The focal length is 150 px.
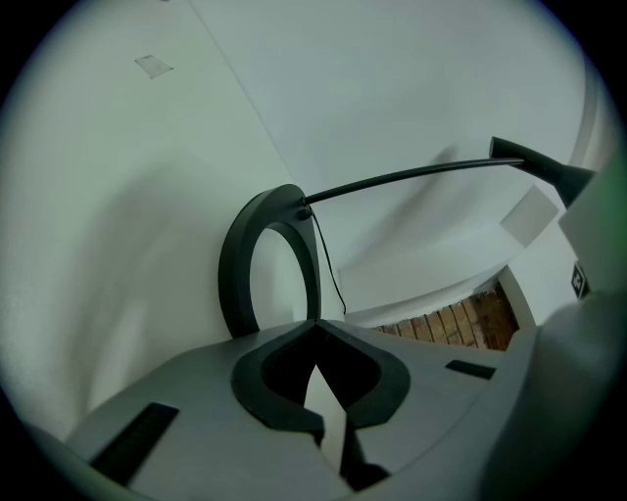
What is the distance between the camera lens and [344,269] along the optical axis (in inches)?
18.61

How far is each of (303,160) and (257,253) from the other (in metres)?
0.189

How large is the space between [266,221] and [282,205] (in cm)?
3.4

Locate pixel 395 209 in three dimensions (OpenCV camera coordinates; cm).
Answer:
(18.5, -8.7, 30.0)

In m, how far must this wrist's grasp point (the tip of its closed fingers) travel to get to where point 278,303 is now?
0.039

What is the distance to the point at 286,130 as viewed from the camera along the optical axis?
181 millimetres

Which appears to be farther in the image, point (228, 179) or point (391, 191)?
point (391, 191)

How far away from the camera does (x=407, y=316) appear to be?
18.00 inches

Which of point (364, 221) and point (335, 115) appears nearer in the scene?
point (335, 115)

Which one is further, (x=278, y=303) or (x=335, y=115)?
(x=335, y=115)

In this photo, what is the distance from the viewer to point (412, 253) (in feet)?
1.355

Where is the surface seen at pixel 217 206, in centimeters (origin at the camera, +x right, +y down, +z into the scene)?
(-6.1, -2.7, 8.4)

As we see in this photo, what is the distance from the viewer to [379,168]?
23.1 cm

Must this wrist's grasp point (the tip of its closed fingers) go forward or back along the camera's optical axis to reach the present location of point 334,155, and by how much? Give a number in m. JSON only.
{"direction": "forward", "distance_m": 0.104}

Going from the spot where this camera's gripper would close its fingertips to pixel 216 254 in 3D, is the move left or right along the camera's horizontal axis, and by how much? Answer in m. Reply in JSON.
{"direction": "left", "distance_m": 0.064}

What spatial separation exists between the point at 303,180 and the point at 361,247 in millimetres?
240

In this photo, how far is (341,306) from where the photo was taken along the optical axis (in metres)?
0.375

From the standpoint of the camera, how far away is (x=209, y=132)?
8.0cm

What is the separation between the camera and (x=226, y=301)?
2.75 inches

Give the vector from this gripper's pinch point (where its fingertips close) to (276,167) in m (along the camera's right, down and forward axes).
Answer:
(-0.059, -0.168, 0.081)

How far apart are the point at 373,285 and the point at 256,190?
1.306ft

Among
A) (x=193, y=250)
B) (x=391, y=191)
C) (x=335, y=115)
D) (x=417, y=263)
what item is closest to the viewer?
(x=193, y=250)

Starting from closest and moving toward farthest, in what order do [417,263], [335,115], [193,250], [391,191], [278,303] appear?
[193,250], [278,303], [335,115], [391,191], [417,263]

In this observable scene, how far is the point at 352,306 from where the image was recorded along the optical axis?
395 mm

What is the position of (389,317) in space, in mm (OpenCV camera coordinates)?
(272, 246, 463)

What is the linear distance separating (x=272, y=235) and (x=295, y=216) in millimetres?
36

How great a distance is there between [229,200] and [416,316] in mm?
637
